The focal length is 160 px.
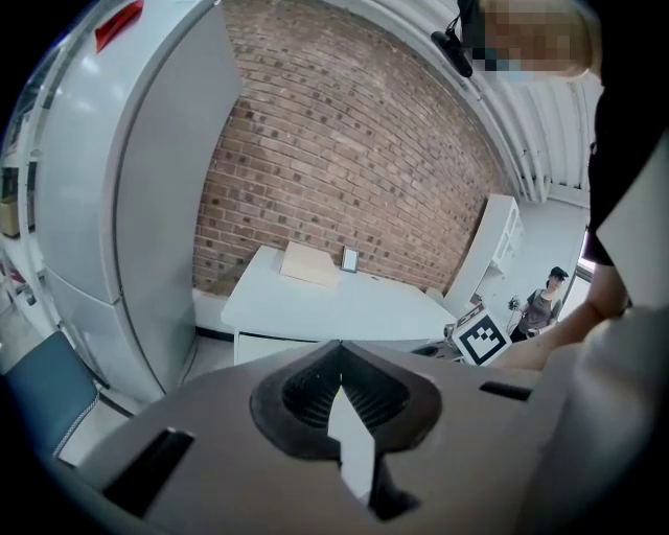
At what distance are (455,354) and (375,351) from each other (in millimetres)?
189

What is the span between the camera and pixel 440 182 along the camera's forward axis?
98.4 centimetres

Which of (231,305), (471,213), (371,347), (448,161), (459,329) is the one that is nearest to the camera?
(371,347)

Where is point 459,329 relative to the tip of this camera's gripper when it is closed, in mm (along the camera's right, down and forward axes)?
(164, 36, 70)

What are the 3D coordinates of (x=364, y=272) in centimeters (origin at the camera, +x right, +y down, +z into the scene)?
(19.0, 4.1, 107.9)

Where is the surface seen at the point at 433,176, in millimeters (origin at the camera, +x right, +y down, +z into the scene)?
(697, -654, 945)

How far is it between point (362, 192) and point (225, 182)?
2.402 feet

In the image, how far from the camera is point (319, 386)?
0.079 metres

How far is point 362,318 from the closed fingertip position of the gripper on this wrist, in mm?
446

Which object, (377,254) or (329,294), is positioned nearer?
(329,294)

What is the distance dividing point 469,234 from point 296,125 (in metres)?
1.754

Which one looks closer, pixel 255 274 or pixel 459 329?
pixel 459 329

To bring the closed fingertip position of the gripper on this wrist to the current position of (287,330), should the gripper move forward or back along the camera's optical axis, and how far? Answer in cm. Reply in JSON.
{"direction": "forward", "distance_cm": 24.0}

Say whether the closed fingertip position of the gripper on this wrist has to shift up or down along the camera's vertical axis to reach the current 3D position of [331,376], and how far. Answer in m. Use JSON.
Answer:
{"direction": "down", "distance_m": 0.020}

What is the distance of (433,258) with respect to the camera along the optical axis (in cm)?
125.4

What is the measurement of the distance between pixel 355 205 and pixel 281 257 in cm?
50.9

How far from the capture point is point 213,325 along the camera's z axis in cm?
84.5

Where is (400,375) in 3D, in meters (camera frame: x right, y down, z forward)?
(0.029, 0.050, 0.061)

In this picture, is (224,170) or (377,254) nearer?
(224,170)

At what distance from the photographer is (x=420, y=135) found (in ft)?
2.615

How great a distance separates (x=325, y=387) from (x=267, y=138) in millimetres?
931

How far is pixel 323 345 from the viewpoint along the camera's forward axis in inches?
3.81

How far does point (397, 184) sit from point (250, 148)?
0.856m

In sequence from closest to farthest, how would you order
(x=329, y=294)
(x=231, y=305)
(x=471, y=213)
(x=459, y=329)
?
(x=459, y=329) → (x=231, y=305) → (x=329, y=294) → (x=471, y=213)

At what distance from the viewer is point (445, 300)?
56.81 inches

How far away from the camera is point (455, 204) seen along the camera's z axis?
1.106m

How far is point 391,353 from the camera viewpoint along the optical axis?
83mm
